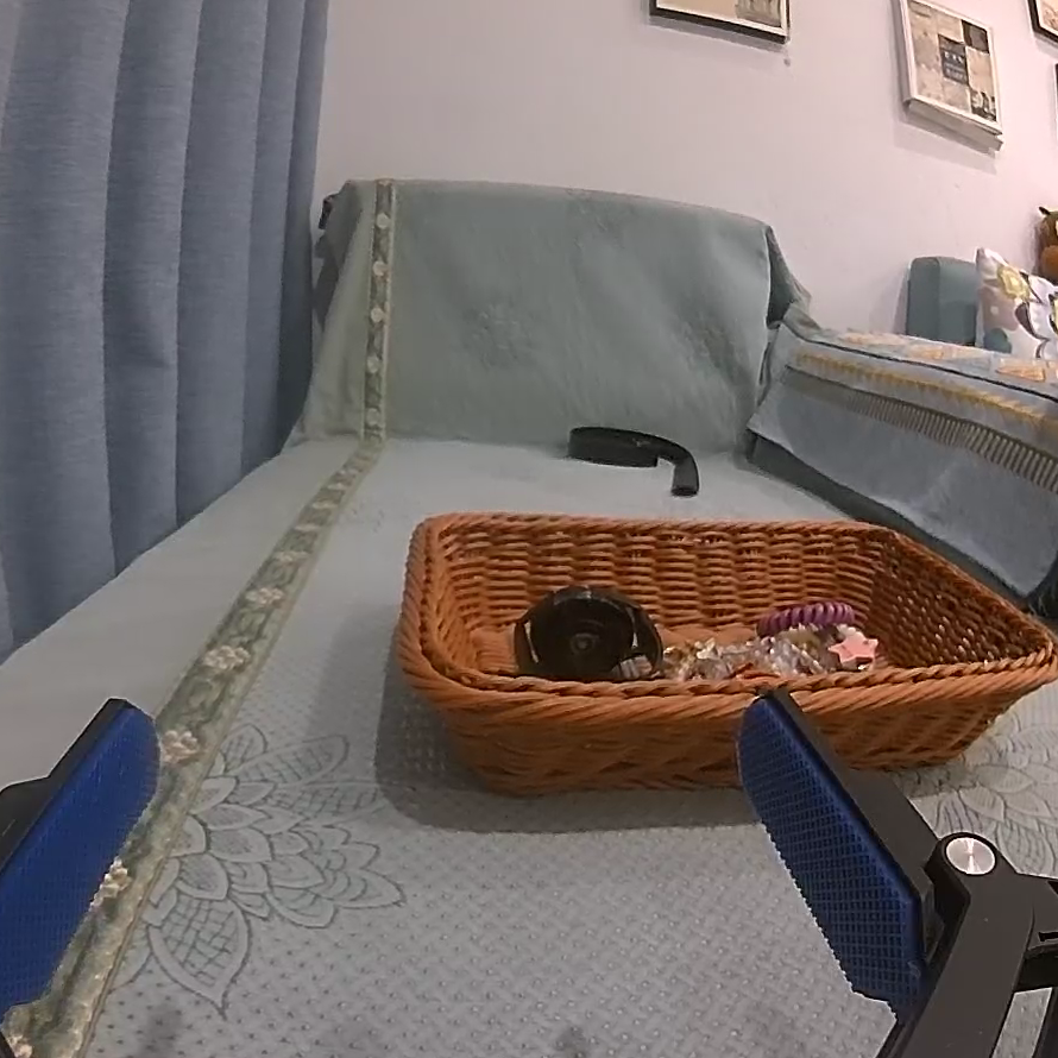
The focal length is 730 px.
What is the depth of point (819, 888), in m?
0.076
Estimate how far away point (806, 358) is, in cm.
105.9
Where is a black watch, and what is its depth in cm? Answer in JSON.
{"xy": [579, 640], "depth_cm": 30.1}
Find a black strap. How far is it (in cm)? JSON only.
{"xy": [630, 447], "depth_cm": 105.8}
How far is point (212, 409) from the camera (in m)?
0.831
